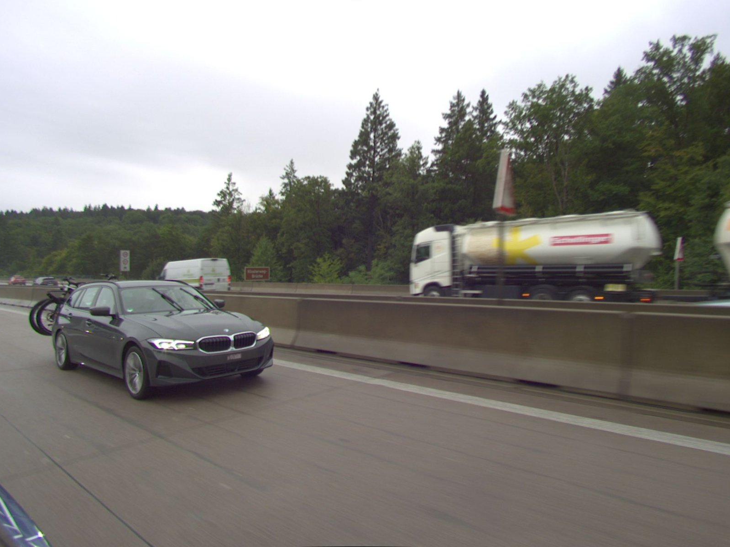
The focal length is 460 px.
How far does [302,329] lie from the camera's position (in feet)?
30.3

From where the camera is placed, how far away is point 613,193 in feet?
161

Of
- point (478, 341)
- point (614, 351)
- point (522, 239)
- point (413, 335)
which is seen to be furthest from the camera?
point (522, 239)

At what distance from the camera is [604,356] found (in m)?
5.61

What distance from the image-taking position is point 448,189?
63165mm

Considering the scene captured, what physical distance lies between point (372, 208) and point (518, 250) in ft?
189

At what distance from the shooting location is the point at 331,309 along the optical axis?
28.7ft

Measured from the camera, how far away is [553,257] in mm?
16942

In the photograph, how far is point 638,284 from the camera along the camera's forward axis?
1538cm

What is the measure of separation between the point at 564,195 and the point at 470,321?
48333 millimetres

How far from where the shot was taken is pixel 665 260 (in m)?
14.8

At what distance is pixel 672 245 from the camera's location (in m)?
14.5

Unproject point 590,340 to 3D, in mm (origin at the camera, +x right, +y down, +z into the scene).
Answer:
(2832, 816, 5755)

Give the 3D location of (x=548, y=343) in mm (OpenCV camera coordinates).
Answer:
(2431, 900, 6071)

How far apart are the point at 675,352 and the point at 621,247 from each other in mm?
11573

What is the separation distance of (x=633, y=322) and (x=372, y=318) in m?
4.03

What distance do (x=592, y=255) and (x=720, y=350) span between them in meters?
12.0

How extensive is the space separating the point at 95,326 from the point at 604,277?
16906 mm

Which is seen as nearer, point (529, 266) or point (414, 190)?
point (529, 266)

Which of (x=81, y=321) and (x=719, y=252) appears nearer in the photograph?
(x=81, y=321)

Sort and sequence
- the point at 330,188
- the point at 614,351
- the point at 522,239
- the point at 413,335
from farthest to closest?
the point at 330,188 → the point at 522,239 → the point at 413,335 → the point at 614,351

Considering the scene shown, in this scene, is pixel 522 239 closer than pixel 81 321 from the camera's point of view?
No

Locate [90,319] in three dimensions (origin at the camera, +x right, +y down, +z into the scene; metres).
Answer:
(-4.28, 0.69, 7.04)
